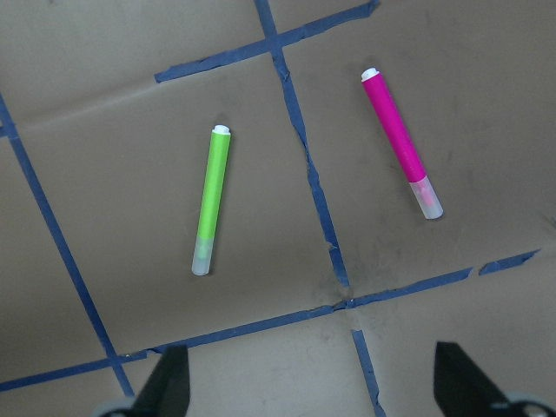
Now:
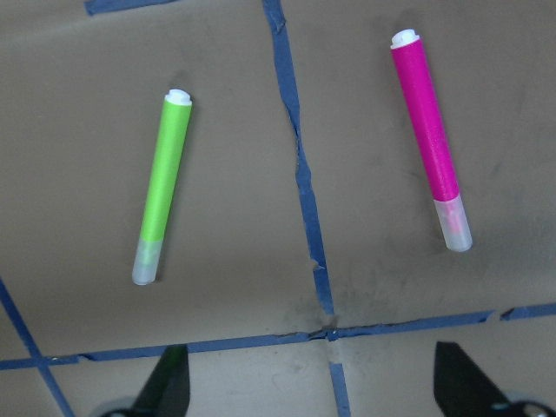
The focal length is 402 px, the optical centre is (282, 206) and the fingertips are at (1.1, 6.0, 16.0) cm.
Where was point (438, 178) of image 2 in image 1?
[409, 165]
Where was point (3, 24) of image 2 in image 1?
[97, 95]
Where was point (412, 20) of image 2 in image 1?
[372, 62]
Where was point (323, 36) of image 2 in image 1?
[316, 79]
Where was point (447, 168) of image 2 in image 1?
[414, 157]
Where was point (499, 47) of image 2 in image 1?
[433, 73]
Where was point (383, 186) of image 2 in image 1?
[371, 178]
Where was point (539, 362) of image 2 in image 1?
[519, 308]
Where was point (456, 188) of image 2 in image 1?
[423, 171]
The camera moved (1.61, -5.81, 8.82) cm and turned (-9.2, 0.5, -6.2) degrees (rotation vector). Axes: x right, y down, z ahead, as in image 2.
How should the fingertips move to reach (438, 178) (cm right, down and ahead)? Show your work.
Match in image 1: (409, 165)
Lens distortion: small
With the camera's turn undone = (409, 165) rotated by (9.2, -0.5, 6.2) degrees = (416, 113)
Shift in y = 113 - 178 = -65 px
Pixels from centre = 113 - 206 = -93 px
Depth = (focal length * move down - pixels from centre * move ahead) / shift = (402 * (-5.81) - (-93) * 8.82) / (-65) = (-2335.62 - (-820.26)) / (-65) = -1515.36 / (-65) = 23.3 cm
Right of the camera = (x - centre x) * depth / focal length = (438 - 282) * 23.3 / 402 = 9.0 cm
Down from the camera = (y - centre y) * depth / focal length = (178 - 206) * 23.3 / 402 = -1.6 cm
From the fingertips = (right, down, depth) - fingertips = (9.0, -1.6, 23.3) - (1.1, 6.0, 16.0) = (7.9, -7.6, 7.3) cm
Is that point where the fingertips would close? no
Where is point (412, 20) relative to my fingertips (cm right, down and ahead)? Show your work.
Match in image 1: (372, 62)
Lens distortion: small
With the camera's turn undone = (372, 62) rotated by (9.2, -0.5, 6.2) degrees = (394, -4)
Shift in y = -4 - 20 = -24 px
Pixels from centre = -4 - 206 = -210 px
Depth = (focal length * move down - pixels from centre * move ahead) / shift = (402 * (-5.81) - (-210) * 8.82) / (-24) = (-2335.62 - (-1852.2)) / (-24) = -483.42 / (-24) = 20.1 cm
Right of the camera = (x - centre x) * depth / focal length = (412 - 282) * 20.1 / 402 = 6.5 cm
Down from the camera = (y - centre y) * depth / focal length = (20 - 206) * 20.1 / 402 = -9.3 cm
From the fingertips = (right, down, depth) - fingertips = (6.5, -9.3, 20.1) - (1.1, 6.0, 16.0) = (5.4, -15.3, 4.1) cm
Is that point where the fingertips would close? no
